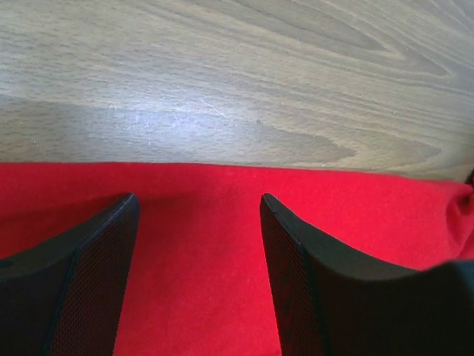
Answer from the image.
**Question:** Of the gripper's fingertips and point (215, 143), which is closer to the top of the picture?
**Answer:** Point (215, 143).

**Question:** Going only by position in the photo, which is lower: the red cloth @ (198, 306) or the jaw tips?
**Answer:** The red cloth @ (198, 306).

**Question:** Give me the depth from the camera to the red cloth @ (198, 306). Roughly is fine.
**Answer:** Approximately 0.17 m.

